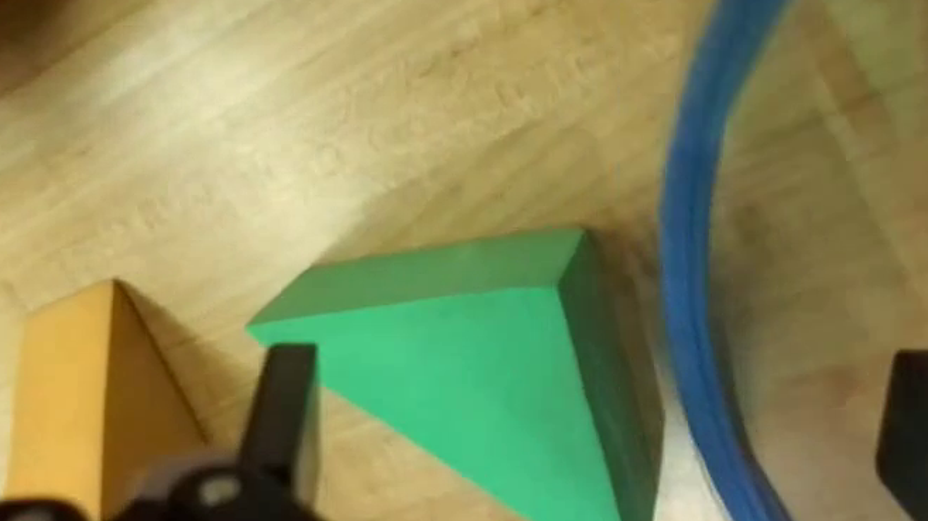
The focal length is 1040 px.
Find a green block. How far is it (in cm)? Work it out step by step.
Pixel: (464, 331)
Opposite edges: (440, 459), (589, 236)
Span in the image = sqrt((589 - 440)**2 + (459 - 236)**2) = 268 px
True span ~ 5.9 cm
Depth = focal length * true span / span in the image = 1040 * 5.9 / 268 = 22.9 cm
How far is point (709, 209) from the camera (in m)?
0.23
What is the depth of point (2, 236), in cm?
29.5
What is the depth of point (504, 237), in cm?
24.5
